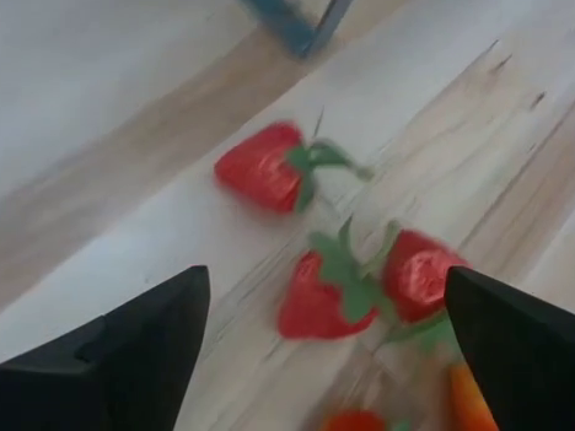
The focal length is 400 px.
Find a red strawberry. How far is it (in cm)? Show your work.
Position in the image: (420, 259)
Edge pixels: (398, 311), (436, 241)
Apparent size = √((436 − 398)² + (311 − 241)²) = 80 px
Real size ≈ 2.8 cm
Depth = focal length × real size ÷ apparent size = 400 × 2.8 ÷ 80 = 14.0 cm
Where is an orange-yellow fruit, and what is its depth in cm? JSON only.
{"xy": [472, 411], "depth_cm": 14.5}
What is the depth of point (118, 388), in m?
0.061
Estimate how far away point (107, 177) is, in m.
0.138
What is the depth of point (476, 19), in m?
0.202
